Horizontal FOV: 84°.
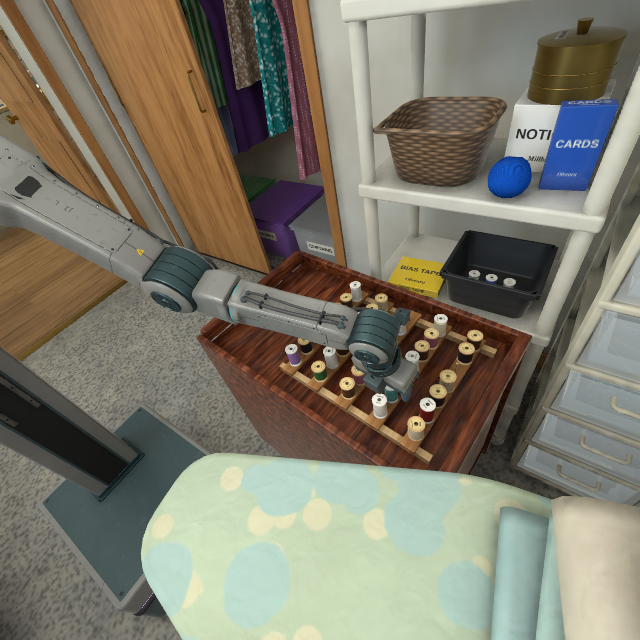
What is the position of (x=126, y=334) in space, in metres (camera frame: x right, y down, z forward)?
(-1.144, 0.086, 2.091)

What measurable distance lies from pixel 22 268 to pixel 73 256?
1.417 feet

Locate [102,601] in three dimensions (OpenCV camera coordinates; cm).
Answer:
(-72.4, 93.7, 117.7)

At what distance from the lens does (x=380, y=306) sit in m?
0.90

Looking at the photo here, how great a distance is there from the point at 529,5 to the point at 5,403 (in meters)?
1.52

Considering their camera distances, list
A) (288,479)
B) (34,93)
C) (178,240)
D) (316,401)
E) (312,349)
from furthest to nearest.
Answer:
(178,240)
(34,93)
(312,349)
(316,401)
(288,479)

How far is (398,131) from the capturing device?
72.5cm

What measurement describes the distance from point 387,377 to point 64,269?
9.981ft

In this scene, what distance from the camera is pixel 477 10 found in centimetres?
85.3

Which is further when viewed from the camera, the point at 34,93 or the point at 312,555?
the point at 34,93

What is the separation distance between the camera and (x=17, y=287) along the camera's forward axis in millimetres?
2684

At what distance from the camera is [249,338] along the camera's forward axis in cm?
97.2

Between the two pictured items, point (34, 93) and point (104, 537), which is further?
point (34, 93)

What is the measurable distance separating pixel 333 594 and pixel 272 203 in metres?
2.21

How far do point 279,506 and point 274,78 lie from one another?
1.75m

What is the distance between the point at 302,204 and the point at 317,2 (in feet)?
3.98

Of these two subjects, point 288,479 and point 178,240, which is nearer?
point 288,479

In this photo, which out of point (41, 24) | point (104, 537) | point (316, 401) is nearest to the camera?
point (316, 401)

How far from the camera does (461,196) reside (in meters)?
0.74

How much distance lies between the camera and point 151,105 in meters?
1.77

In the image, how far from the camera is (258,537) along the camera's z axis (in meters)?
0.45

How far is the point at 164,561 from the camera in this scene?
447 mm

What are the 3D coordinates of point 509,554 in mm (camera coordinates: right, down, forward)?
(199, 246, 372)
